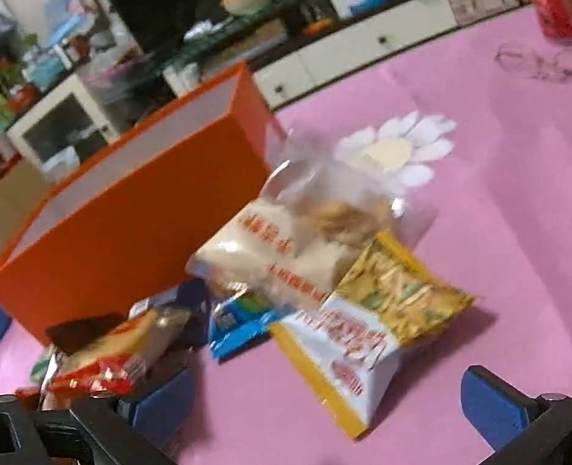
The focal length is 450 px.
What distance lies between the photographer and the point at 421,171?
0.317m

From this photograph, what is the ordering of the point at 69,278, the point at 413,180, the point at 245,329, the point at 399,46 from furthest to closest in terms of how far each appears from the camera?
the point at 399,46, the point at 69,278, the point at 413,180, the point at 245,329

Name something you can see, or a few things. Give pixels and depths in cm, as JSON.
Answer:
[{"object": "orange box", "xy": [140, 223], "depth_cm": 32.3}, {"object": "white-and-yellow chip bag", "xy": [371, 333], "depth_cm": 19.3}]

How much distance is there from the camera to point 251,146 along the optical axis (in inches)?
11.79

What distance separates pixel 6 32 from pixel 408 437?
8.173 feet

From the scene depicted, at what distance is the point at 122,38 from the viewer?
72.68 inches

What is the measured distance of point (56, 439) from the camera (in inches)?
3.06

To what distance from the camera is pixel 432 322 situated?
0.186m

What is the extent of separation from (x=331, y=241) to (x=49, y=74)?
1889 mm

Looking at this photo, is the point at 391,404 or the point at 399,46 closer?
the point at 391,404

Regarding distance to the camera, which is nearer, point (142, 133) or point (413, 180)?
point (413, 180)

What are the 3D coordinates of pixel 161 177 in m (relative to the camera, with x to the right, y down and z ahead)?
(-0.086, -0.039, 0.304)

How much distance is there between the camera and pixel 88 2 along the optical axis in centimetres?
192.6

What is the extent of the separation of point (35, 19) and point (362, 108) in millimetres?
2334

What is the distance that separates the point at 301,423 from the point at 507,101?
29.6cm

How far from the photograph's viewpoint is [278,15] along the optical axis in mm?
1579

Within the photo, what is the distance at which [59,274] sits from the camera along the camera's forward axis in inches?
13.56

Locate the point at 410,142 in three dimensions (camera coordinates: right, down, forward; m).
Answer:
(0.100, -0.074, 0.356)
